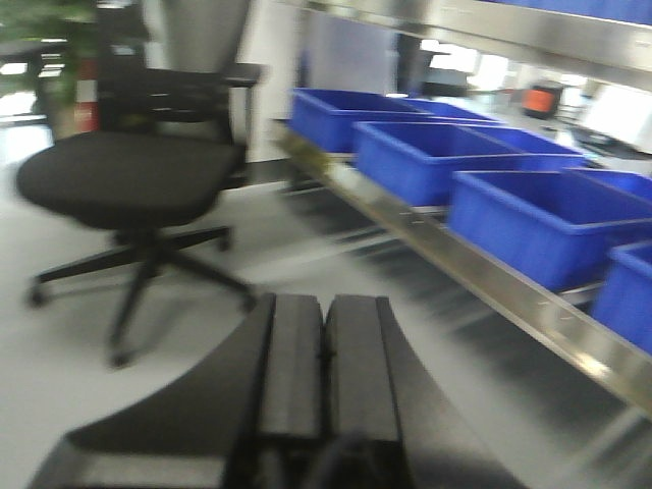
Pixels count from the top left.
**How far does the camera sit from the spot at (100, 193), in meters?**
1.169m

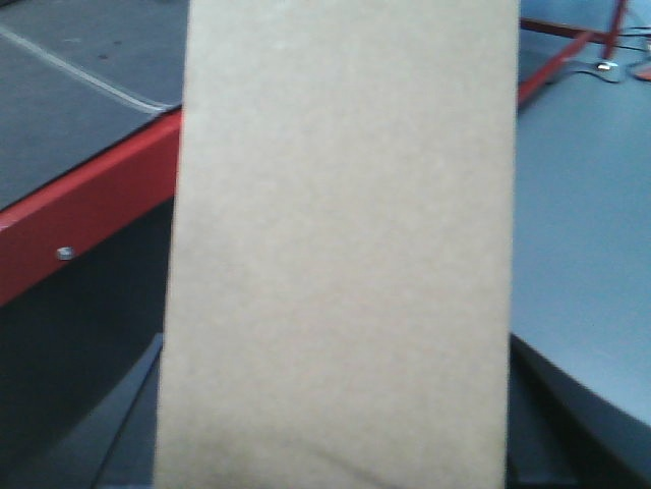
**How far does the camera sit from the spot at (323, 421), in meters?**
0.080m

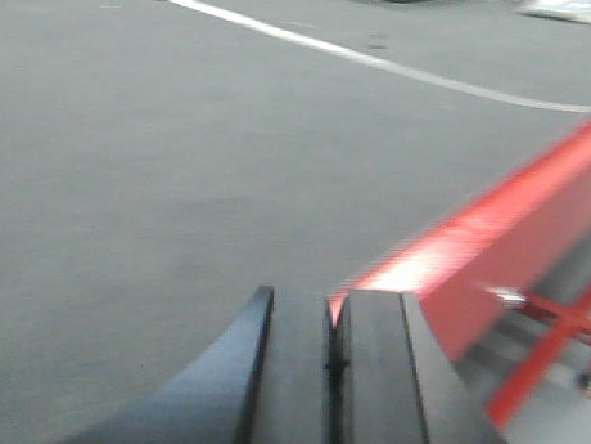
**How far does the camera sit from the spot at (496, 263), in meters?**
0.394m

